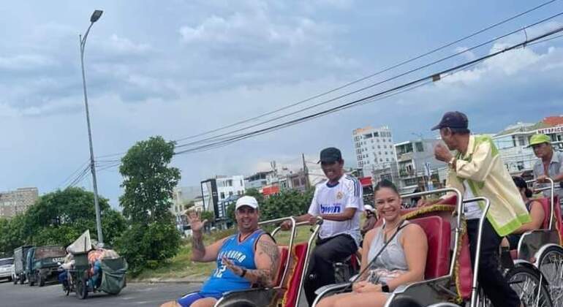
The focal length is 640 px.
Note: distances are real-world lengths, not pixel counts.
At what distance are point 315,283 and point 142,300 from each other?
1047cm

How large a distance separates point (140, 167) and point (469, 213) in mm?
19427

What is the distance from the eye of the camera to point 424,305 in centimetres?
410

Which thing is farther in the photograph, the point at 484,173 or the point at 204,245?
the point at 204,245

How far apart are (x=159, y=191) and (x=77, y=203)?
76.4 feet

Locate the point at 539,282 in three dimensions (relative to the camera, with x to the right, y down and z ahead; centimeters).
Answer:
(210, 105, 520)

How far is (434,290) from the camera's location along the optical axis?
4223 millimetres

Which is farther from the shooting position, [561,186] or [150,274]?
[150,274]

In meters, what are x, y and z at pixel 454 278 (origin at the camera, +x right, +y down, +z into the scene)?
(1.18, 0.86, 4.37)

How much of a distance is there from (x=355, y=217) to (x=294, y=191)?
38609 millimetres

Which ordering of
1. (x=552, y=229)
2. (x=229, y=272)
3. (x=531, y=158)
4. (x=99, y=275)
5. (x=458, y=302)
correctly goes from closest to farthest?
(x=458, y=302)
(x=229, y=272)
(x=552, y=229)
(x=99, y=275)
(x=531, y=158)

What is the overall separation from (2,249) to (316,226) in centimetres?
6674

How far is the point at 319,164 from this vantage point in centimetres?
576

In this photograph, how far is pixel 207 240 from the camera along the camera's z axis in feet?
89.1

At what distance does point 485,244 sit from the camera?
462 cm

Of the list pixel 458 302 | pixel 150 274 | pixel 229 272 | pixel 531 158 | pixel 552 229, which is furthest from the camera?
pixel 531 158

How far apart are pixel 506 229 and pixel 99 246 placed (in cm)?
1687

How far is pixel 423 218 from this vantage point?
4.59 meters

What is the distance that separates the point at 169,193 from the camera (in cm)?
2369

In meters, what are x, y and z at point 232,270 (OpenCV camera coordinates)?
(-0.37, 0.89, 4.91)

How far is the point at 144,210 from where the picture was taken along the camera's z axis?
75.9 ft

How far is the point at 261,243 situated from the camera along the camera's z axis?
5320 millimetres

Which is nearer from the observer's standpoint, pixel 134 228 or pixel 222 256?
pixel 222 256
